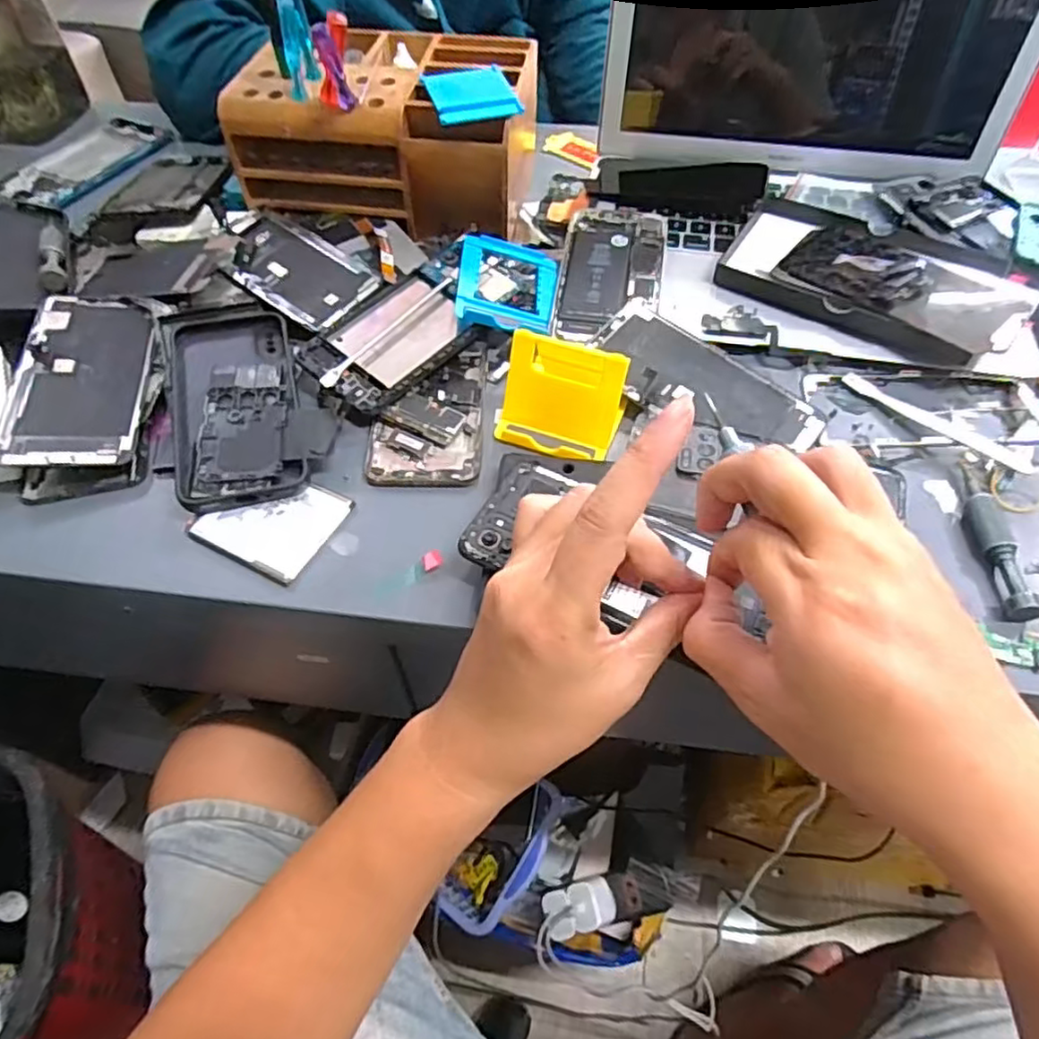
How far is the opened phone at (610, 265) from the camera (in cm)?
49.0
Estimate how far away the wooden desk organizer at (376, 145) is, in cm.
52.0
